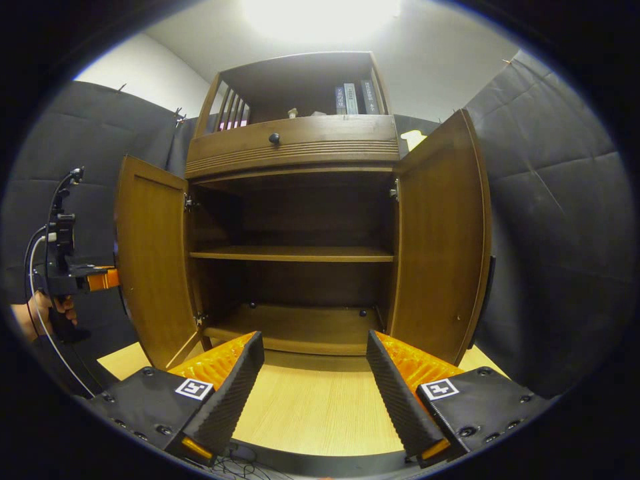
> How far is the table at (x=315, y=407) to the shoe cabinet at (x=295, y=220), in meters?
Approximately 0.699 m.
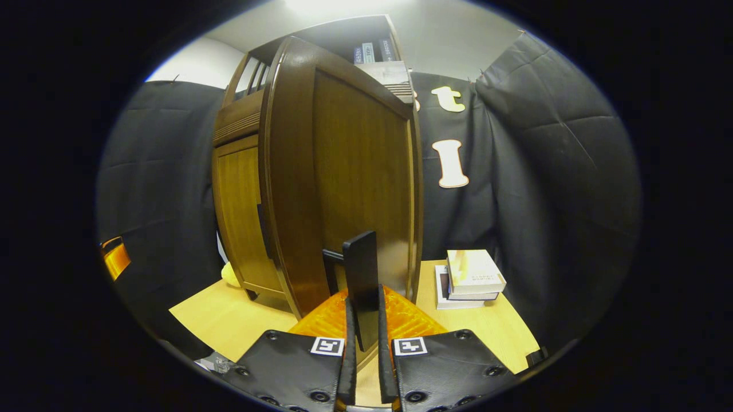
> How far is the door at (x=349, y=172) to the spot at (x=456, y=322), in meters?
Approximately 0.569 m.
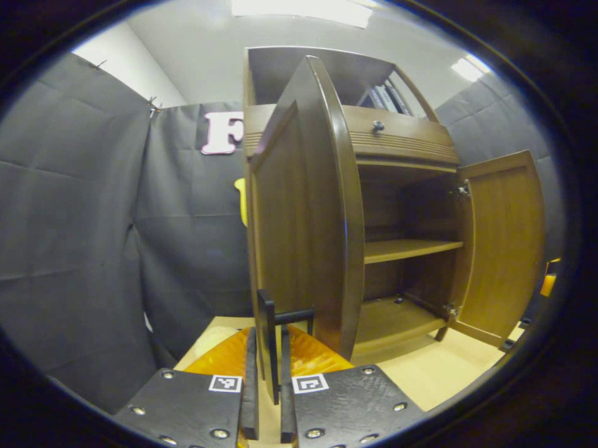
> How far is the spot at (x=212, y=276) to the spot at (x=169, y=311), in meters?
Approximately 0.347 m.
